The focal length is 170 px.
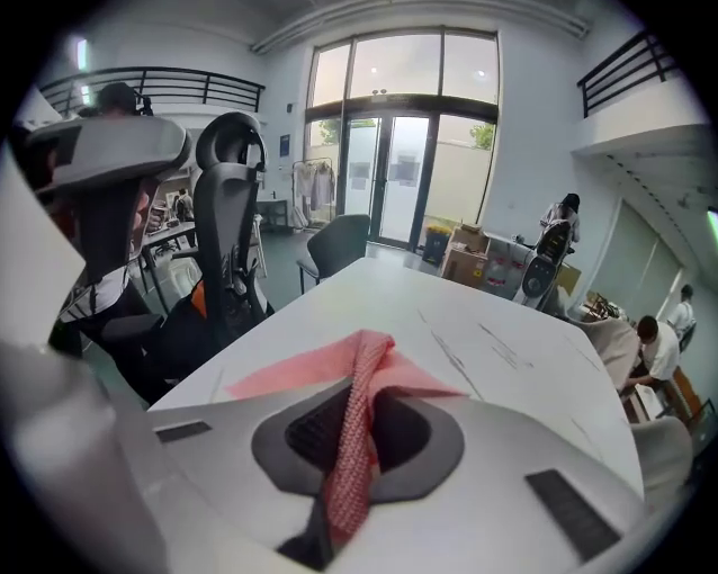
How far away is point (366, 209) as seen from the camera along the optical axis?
122.97 inches

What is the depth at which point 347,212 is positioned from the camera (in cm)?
329.9

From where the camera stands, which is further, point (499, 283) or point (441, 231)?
point (441, 231)

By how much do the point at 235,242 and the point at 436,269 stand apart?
2615 mm

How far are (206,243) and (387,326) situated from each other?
418mm

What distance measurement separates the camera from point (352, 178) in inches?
116.16

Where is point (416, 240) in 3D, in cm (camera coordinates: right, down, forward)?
(107.2, -87.1, 300.9)

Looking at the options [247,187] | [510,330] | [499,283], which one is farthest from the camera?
[499,283]

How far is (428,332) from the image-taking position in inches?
10.09

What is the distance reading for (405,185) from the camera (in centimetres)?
268.3

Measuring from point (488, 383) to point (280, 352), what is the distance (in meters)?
0.282

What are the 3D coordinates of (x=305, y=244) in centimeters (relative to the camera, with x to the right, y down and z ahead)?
(-100.0, -79.2, 307.1)

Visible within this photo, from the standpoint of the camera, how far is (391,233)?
3.211 m

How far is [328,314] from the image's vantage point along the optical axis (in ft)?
0.913

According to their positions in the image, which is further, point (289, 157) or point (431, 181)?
point (289, 157)

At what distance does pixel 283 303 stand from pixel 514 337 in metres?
1.751

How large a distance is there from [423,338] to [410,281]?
6.96 inches

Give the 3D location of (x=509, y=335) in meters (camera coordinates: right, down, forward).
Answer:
(0.284, 0.091, 0.250)

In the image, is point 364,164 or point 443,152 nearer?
point 443,152

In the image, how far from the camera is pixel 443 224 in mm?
2696

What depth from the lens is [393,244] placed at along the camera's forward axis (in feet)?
10.706

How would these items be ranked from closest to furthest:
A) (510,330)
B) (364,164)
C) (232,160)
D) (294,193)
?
(510,330) → (232,160) → (364,164) → (294,193)

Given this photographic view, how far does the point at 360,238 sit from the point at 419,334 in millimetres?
900
